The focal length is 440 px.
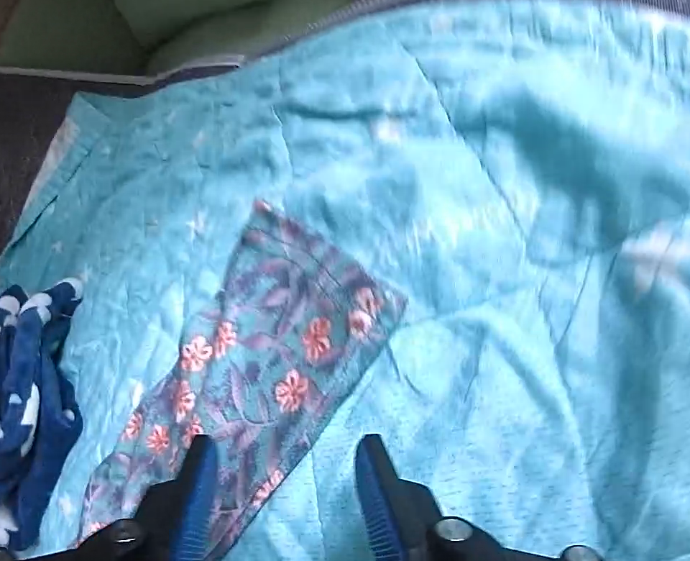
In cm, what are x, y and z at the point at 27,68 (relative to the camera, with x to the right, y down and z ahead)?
(-66.4, -49.6, 70.6)

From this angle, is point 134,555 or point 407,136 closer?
point 134,555

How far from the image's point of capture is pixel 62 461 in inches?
11.00

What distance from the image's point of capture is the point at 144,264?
29.4cm

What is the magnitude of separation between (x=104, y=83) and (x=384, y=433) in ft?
2.608

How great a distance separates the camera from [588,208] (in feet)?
0.434

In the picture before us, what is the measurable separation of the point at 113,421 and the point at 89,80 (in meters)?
0.728

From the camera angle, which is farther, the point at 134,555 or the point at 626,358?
the point at 626,358

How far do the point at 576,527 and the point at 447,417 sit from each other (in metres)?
0.056

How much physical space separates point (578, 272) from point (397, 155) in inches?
3.82

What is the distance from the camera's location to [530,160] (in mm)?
152

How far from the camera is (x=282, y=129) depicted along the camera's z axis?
26.3 cm

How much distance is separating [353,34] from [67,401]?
0.358m

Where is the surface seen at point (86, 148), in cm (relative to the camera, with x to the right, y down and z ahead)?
(-41.3, -23.1, 61.8)

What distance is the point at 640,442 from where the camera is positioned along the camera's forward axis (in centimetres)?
9.5

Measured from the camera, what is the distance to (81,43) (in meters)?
0.754

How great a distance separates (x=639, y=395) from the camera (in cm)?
10.1

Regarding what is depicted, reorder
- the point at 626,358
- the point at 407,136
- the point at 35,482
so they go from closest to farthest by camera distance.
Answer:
the point at 626,358
the point at 407,136
the point at 35,482

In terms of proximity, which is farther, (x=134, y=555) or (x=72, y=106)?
(x=72, y=106)

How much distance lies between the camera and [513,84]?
0.545 feet

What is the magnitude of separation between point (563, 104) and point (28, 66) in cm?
103.2

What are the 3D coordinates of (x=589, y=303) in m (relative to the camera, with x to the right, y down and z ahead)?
(0.076, 0.005, 0.123)

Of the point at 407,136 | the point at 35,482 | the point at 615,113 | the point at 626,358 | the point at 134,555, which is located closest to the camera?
the point at 134,555
